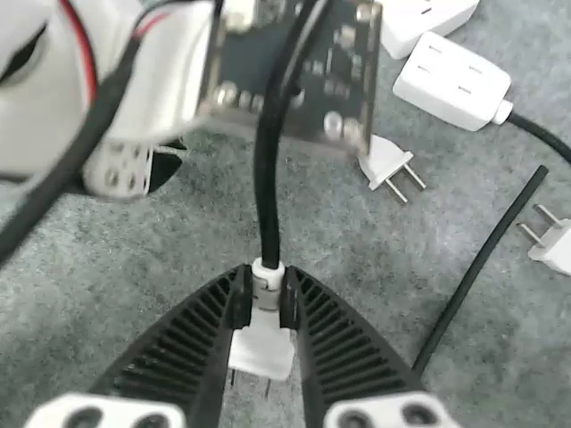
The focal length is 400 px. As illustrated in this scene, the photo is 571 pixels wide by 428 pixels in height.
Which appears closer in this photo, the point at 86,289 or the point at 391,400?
the point at 391,400

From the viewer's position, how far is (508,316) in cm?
19.0

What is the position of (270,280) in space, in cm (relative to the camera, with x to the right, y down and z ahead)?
(-0.7, 2.0, 12.2)

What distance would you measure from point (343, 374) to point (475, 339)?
129 millimetres

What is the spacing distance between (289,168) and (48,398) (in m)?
0.159

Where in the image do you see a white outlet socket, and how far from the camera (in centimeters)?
[451, 80], 19.5 centimeters

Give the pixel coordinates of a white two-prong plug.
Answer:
[261, 350]

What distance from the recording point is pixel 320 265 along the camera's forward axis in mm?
198

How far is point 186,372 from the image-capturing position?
8.5cm

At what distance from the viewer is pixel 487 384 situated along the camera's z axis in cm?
18.4

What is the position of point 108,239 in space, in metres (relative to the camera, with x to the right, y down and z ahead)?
(-0.094, 0.013, 0.204)

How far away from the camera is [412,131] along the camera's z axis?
8.33 inches

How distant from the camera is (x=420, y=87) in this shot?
0.198 meters

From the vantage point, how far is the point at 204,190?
0.682 feet

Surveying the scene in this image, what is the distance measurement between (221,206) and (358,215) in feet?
0.229

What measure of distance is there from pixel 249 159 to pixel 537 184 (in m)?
0.147

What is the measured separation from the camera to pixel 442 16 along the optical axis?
205 millimetres

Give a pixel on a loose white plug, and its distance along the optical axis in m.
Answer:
(388,164), 0.194 m

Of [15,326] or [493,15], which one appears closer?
[15,326]

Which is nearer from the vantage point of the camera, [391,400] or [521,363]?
[391,400]
